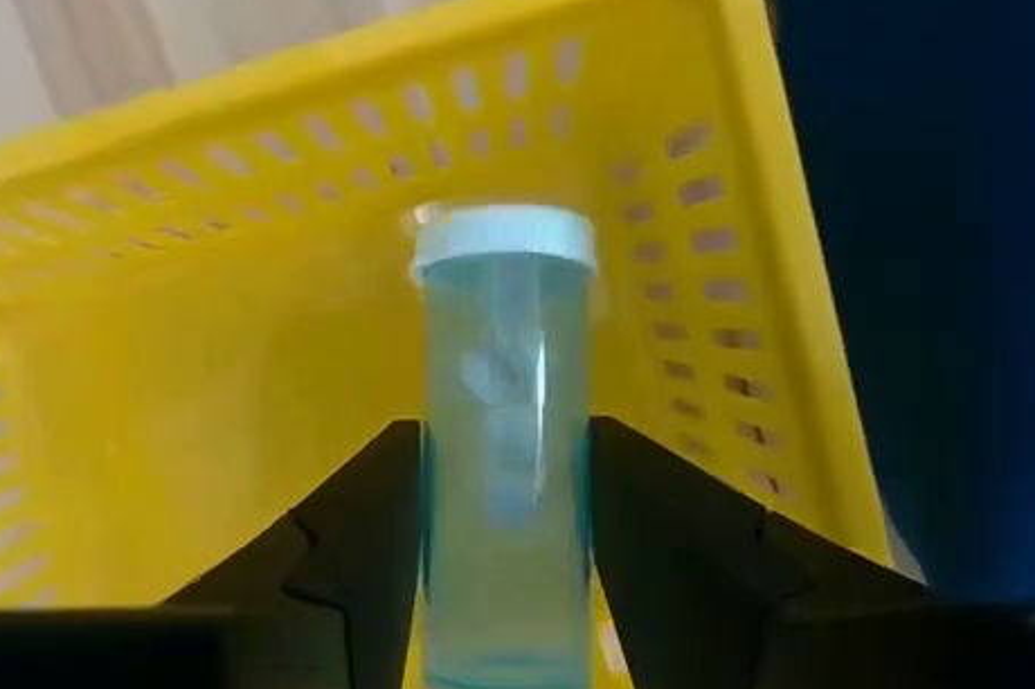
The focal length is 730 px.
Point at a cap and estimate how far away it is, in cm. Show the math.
Location: (505, 235)
Opposite edges: (418, 240), (592, 236)
Size in the image = √((592 − 418)² + (240 − 236)²) = 174 px
Real size ≈ 2.5 cm
Distance from the camera = focal length × real size ÷ size in the image = 730 × 2.5 ÷ 174 = 10.5 cm
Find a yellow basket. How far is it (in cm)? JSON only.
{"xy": [70, 406], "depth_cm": 16.5}
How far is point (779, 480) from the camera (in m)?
0.110
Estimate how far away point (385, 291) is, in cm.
16.0
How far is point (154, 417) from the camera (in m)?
0.168
